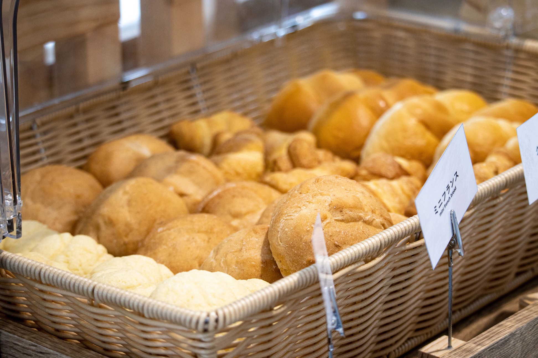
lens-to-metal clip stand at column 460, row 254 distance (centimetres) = 65
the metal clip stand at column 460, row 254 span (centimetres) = 10
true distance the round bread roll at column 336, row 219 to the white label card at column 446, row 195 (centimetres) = 9
